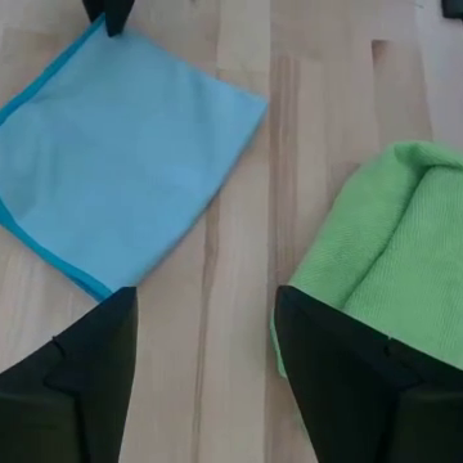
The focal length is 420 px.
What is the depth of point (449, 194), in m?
0.29
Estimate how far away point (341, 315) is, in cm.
8.6
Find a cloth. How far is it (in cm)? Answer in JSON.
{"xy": [94, 166], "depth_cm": 32.4}
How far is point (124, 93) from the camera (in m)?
0.35
